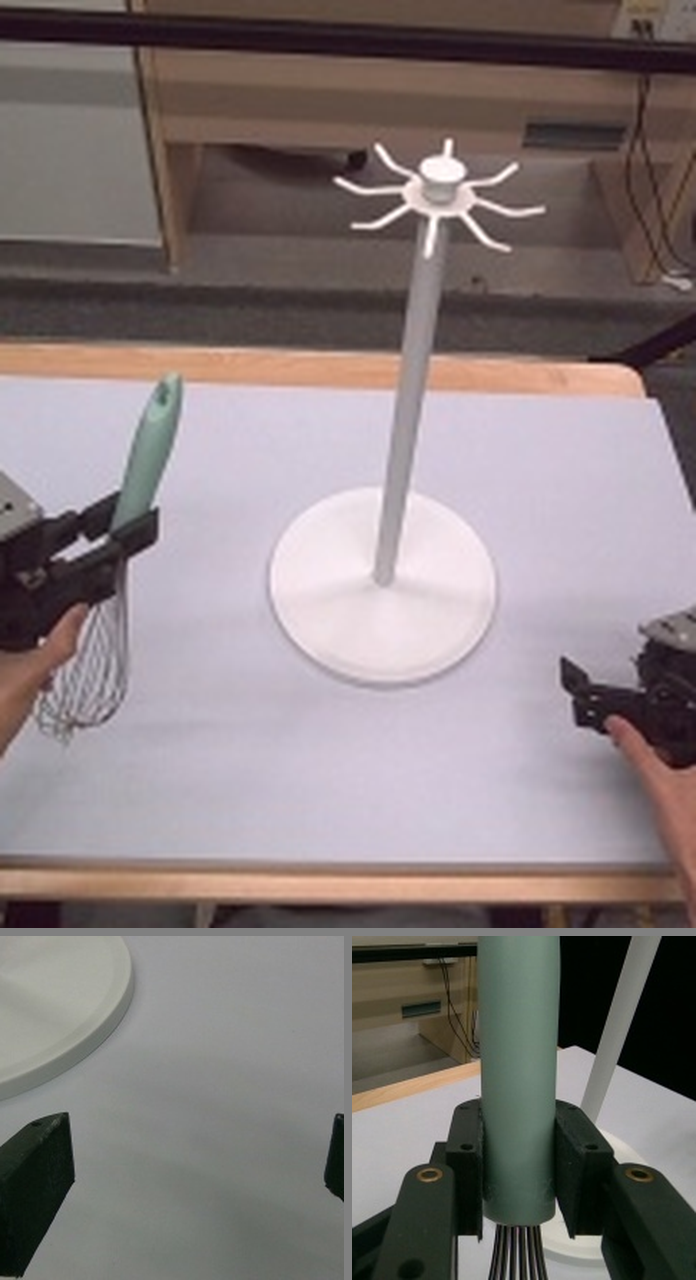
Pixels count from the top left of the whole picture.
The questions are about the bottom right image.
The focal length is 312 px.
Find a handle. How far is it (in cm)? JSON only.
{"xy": [519, 1065], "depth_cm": 8.9}
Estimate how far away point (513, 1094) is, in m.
0.090
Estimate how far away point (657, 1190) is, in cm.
6.6
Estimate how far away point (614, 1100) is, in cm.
51.4
